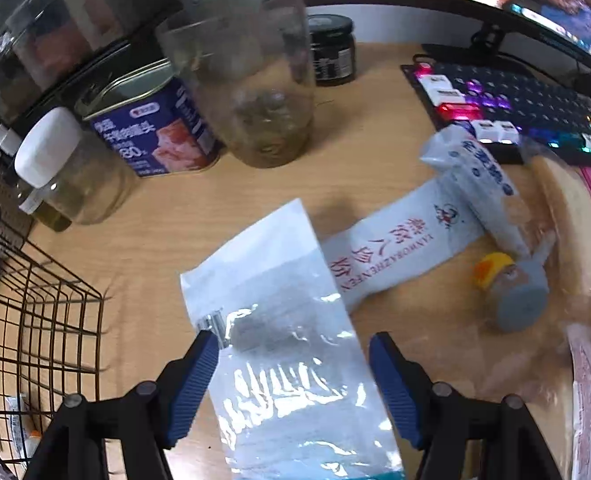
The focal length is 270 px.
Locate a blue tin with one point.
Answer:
(163, 134)

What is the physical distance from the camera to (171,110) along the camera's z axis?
0.153 m

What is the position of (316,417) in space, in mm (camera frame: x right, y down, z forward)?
(9, 78, 101)

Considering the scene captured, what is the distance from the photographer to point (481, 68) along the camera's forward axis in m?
0.181

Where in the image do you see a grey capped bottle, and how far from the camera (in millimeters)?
[517, 298], 100 millimeters

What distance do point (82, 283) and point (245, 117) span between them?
198 mm

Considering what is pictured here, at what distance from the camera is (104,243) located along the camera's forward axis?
0.199 meters

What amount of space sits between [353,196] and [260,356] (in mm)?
116

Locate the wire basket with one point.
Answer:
[30, 311]

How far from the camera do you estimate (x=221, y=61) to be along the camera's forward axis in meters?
0.110

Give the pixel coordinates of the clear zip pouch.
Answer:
[291, 369]

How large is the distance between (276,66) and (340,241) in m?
0.103

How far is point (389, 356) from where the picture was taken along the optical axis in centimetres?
8.8

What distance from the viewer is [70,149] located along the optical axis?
0.496ft

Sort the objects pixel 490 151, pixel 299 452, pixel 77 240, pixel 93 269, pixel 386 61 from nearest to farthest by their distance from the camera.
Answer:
pixel 299 452, pixel 490 151, pixel 93 269, pixel 77 240, pixel 386 61

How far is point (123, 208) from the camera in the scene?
8.34 inches

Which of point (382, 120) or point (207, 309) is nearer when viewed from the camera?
point (207, 309)

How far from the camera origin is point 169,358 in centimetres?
14.8

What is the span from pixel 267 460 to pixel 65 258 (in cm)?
26.1

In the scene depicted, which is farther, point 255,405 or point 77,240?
point 77,240

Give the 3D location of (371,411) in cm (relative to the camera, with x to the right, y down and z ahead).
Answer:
(3.2, 7.1, 9.4)

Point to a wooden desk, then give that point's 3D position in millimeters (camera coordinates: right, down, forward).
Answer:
[207,205], at (-65, -26, 194)
